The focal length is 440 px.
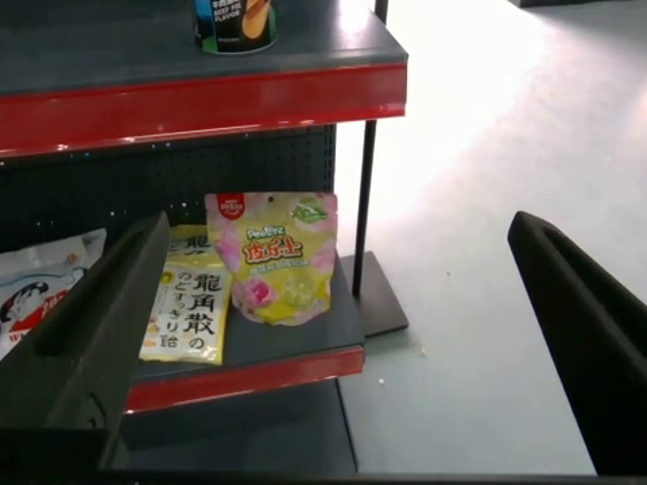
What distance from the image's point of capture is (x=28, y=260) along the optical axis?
660 millimetres

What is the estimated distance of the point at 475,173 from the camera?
1821 millimetres

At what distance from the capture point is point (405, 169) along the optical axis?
1.824m

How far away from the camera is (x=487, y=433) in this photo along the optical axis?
1093 mm

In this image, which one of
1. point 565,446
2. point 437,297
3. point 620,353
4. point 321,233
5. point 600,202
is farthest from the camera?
point 600,202

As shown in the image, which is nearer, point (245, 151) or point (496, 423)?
point (245, 151)

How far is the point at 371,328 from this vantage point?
1.257 metres

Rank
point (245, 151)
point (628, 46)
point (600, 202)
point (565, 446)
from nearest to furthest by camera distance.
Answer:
1. point (245, 151)
2. point (565, 446)
3. point (600, 202)
4. point (628, 46)

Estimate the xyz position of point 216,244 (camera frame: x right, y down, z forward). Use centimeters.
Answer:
(-14.3, 0.3, 58.8)

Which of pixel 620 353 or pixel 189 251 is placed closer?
pixel 620 353

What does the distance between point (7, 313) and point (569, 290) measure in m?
0.725

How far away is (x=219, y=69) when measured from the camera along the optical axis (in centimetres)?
31.5

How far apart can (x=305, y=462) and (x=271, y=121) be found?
79.5 centimetres

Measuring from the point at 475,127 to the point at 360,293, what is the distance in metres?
1.141

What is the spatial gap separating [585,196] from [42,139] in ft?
6.240

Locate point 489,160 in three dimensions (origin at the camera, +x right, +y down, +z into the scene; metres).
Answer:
(0.694, -0.340, 1.881)

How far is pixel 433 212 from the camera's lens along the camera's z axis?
5.420ft

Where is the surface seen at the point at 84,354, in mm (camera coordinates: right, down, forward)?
(-42, 20, 77)

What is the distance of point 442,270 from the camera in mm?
1454

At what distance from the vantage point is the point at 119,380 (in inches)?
3.53

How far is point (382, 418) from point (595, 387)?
3.580ft

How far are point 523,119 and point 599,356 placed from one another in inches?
89.60

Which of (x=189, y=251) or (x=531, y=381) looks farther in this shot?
(x=531, y=381)
